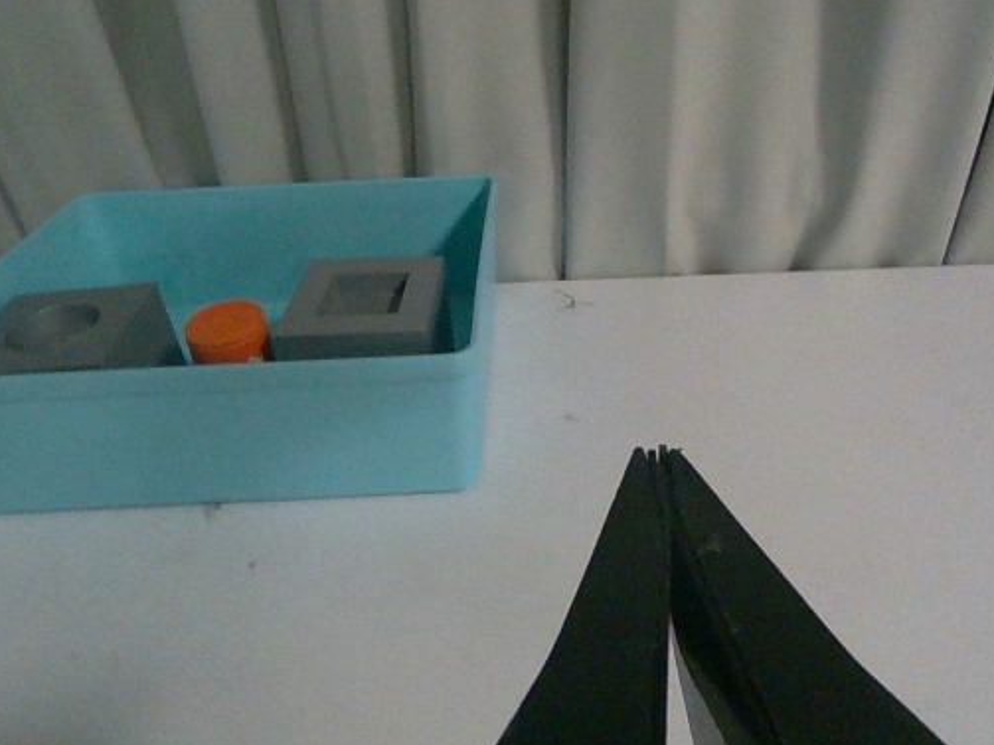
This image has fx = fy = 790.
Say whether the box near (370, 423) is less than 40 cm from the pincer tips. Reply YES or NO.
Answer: YES
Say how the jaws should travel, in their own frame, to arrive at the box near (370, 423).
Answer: 10.9 cm to the left, 19.8 cm down, 24.6 cm forward
